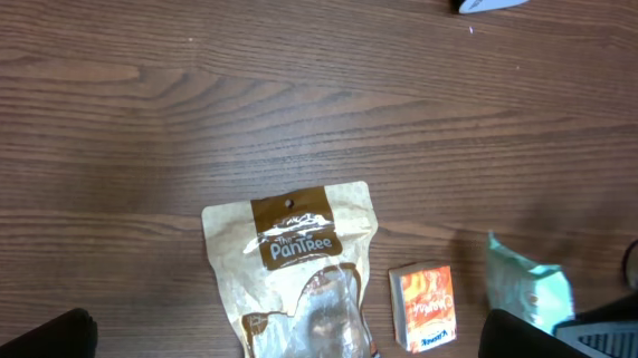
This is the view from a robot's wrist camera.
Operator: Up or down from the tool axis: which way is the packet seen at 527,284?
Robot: down
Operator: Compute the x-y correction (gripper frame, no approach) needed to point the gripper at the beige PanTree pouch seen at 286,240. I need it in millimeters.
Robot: right 4 mm / down 92 mm
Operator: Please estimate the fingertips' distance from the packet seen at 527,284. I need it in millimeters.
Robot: 283 mm
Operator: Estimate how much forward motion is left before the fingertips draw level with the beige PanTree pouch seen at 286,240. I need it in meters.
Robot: 0.191 m
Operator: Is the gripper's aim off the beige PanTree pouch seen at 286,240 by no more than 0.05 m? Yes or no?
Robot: no
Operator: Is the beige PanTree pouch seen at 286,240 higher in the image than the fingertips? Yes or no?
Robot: yes
